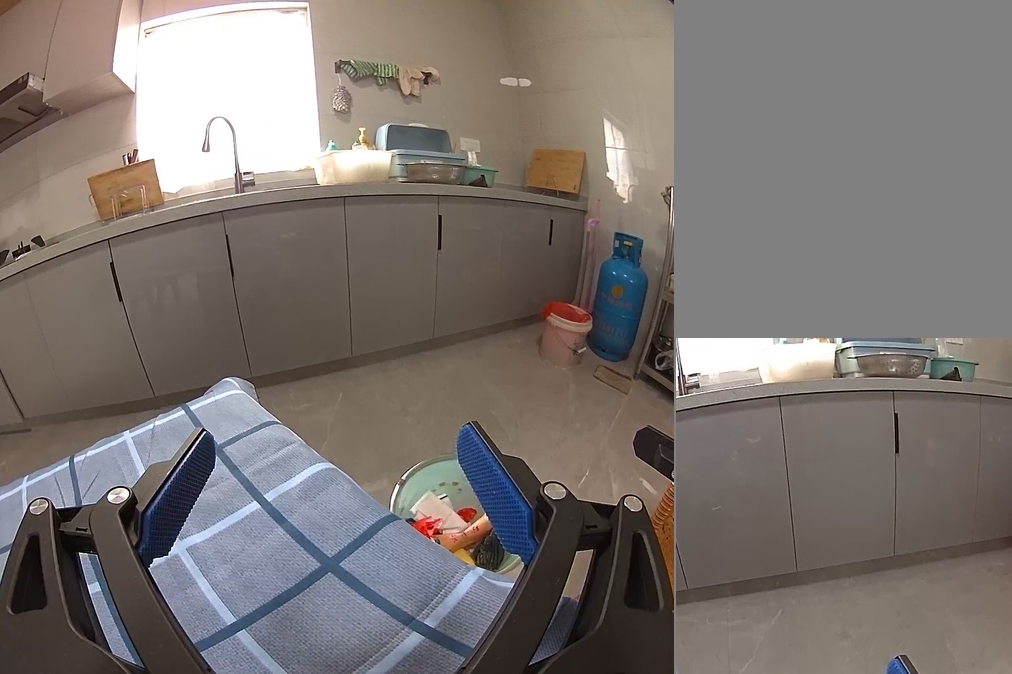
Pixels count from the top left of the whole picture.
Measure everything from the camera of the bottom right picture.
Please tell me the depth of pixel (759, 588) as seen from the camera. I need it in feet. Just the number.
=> 4
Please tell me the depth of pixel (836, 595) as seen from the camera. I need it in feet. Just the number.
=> 4
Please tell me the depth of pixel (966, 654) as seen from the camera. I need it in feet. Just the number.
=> 3
